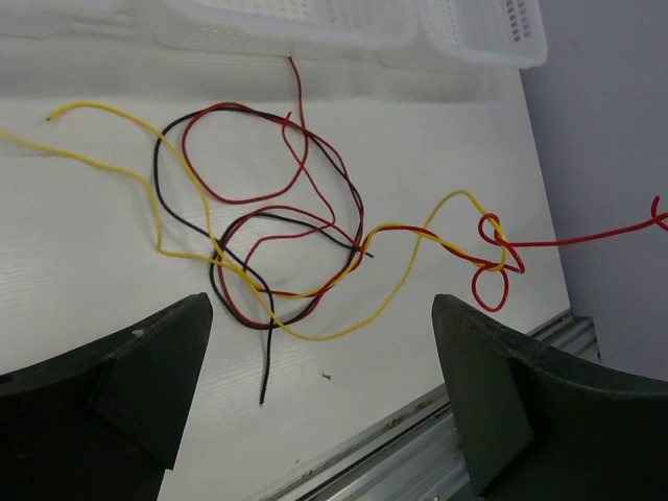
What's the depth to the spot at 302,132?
Approximately 42.8cm.
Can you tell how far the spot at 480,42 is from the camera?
The spot at 480,42 sits about 60.6cm away.
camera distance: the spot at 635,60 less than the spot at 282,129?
no
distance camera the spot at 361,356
That's 44.2cm.
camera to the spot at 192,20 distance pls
I'd say 26.0cm.
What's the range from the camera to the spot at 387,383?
45.9cm.
